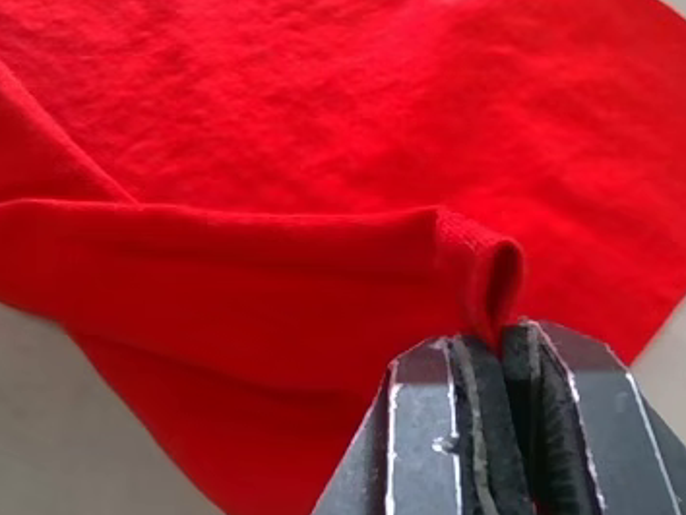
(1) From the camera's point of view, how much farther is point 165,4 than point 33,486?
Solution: Depth difference is 3.0 inches.
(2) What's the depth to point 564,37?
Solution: 9.9 inches.
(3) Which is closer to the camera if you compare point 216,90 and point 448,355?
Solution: Point 448,355 is closer.
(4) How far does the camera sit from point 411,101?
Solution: It's 8.6 inches away.
